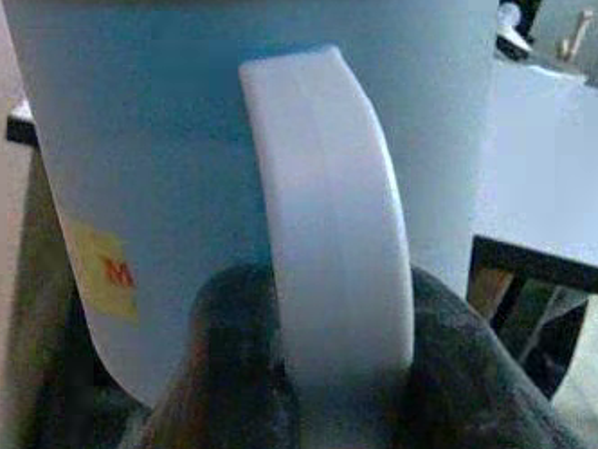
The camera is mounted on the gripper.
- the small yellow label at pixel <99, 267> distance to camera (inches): 4.7
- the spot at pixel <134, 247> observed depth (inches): 4.4
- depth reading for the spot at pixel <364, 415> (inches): 2.9
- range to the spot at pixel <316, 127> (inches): 2.9
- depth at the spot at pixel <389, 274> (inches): 2.7
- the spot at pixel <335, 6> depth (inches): 3.3
